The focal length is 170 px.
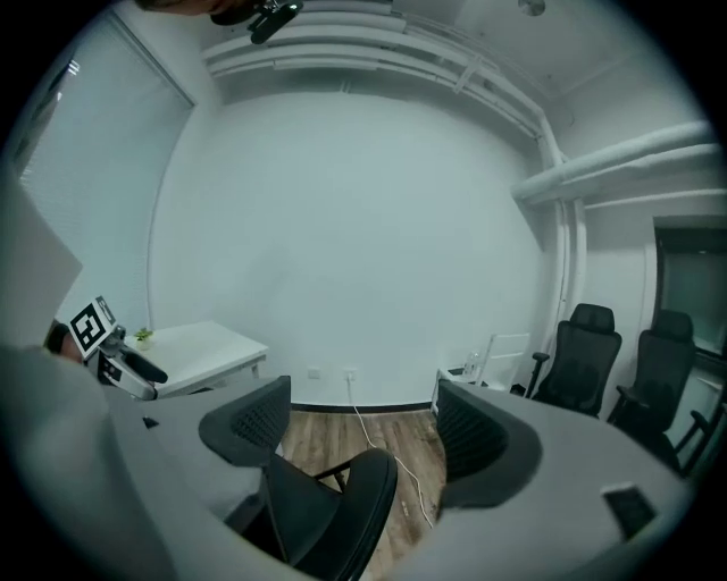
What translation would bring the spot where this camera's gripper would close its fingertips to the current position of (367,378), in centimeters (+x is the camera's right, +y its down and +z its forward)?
(2.3, 56.1, 108.4)

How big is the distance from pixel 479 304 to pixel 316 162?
5.299ft

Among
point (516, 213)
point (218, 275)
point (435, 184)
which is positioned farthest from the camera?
point (516, 213)

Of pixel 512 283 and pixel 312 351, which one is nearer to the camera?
pixel 312 351

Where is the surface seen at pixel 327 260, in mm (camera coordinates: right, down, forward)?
(-239, -222, 1061)

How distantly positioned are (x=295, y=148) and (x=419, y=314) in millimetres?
1494

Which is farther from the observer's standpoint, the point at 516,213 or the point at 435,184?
the point at 516,213

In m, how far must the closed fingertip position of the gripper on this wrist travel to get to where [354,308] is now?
1.01

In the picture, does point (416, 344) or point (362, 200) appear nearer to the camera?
point (362, 200)

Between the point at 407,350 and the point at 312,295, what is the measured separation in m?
0.77

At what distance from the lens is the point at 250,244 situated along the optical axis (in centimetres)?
98.9

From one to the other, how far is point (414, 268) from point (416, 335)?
0.48 metres

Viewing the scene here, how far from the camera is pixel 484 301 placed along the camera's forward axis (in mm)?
1231

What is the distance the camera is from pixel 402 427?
1.10 m

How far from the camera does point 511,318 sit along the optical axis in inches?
50.90

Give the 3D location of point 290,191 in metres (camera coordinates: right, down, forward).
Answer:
(-0.498, -0.693, 0.981)

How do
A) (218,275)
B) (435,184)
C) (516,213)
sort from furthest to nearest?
(516,213)
(435,184)
(218,275)

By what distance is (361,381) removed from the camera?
3.898 feet

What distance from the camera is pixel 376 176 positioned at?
1031mm

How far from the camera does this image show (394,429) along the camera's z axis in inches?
42.24

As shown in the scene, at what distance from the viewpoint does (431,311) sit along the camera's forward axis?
3.873 feet

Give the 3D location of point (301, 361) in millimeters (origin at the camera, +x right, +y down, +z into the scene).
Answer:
(-448, 465, 1121)

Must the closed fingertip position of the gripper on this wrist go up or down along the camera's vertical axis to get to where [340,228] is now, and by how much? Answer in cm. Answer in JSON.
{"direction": "up", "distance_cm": 48.0}

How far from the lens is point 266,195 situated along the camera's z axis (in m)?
0.96

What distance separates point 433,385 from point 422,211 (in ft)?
4.43

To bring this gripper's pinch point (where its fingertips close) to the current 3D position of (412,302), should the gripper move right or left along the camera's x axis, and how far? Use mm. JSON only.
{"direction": "right", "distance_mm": 335}

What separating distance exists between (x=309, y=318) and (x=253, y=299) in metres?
0.41
